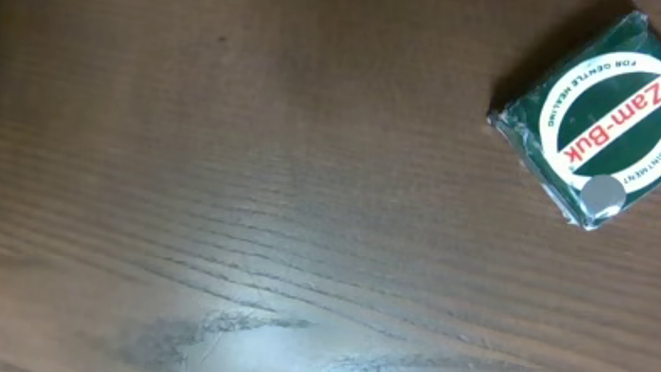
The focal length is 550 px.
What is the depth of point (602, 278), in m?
0.248
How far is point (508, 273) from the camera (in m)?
0.255
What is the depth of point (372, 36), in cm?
24.8
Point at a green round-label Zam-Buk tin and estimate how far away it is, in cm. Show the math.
Pixel: (616, 120)
Edges: (566, 62), (656, 186)
Size in pixels = √((656 − 566)² + (186 − 62)²) = 153 px
Physical size ≈ 6.1 cm
Distance from the camera = focal length × physical size ÷ size in pixels = 550 × 6.1 ÷ 153 = 21.9 cm
